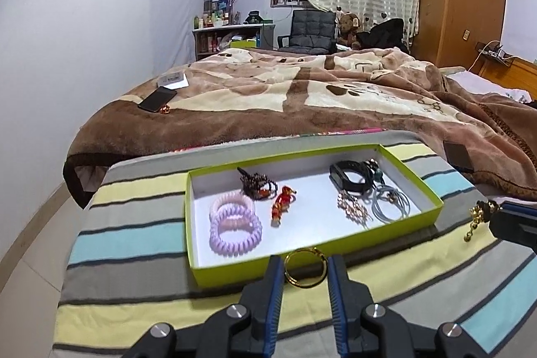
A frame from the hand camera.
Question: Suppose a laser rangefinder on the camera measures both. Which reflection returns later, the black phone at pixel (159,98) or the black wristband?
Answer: the black phone

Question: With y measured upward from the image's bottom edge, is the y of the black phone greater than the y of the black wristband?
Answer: yes

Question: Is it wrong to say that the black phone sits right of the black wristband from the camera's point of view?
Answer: yes

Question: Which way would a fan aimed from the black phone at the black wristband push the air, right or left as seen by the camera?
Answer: right

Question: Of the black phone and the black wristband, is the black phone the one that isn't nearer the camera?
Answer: yes

